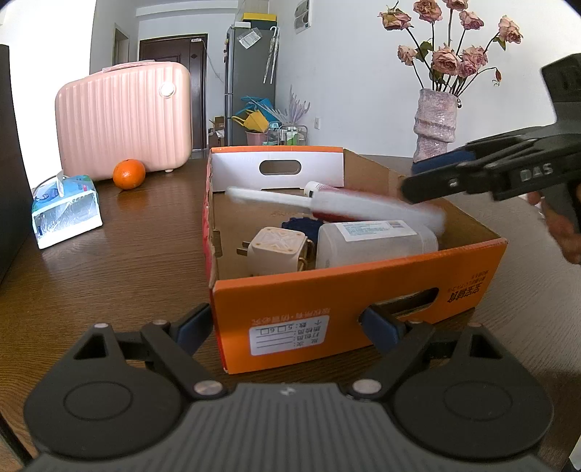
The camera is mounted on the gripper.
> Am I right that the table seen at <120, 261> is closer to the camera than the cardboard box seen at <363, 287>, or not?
no
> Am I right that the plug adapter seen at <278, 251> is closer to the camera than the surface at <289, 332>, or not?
no
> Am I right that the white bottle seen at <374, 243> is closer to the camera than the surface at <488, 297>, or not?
yes
